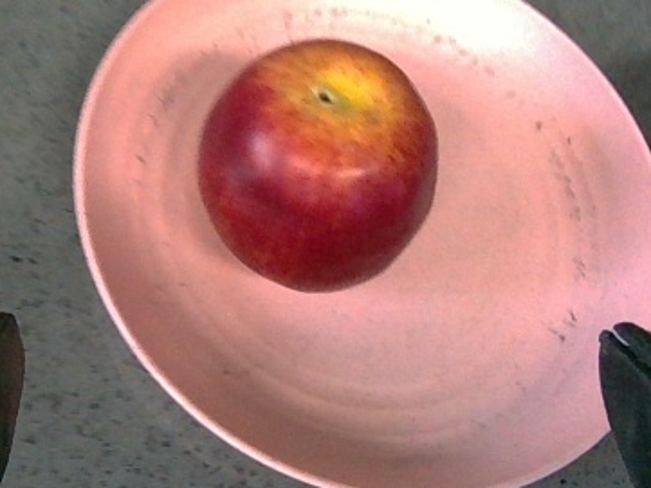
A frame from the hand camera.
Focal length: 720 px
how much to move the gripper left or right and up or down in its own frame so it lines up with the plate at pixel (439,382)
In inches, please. To center the plate at pixel (439,382) on the tool axis, the gripper moves 2.5 in right and 4.6 in down.
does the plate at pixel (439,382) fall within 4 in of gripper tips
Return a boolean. False
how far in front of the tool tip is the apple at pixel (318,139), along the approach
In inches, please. Around 4.4 in forward.
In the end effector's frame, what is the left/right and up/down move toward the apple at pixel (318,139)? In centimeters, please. It's 1.4 cm right and 2.1 cm down in the gripper's frame.
